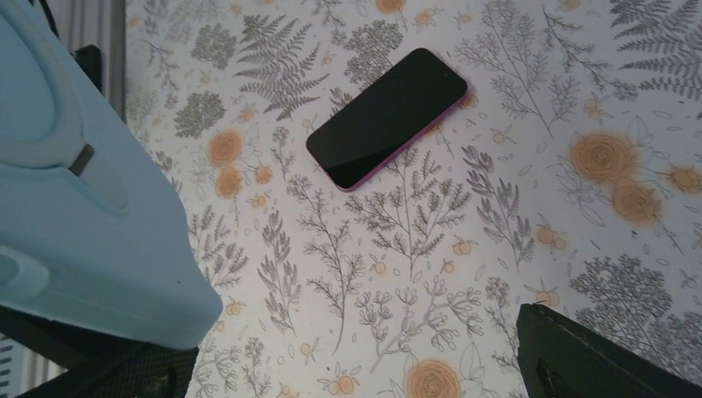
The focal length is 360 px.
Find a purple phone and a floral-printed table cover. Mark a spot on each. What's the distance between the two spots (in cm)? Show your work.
Purple phone: at (420, 89), depth ~ 32.2 cm
Floral-printed table cover: at (535, 207), depth ~ 27.8 cm
Offset in the image plane ~ 13.5 cm
Depth offset = 32.2 - 27.8 = 4.4 cm
Distance = sqrt(offset in the image plane**2 + depth offset**2) = sqrt(13.5**2 + 4.4**2) = 14.2 cm
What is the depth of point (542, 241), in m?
0.27
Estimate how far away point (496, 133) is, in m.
0.30
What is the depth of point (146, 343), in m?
0.07
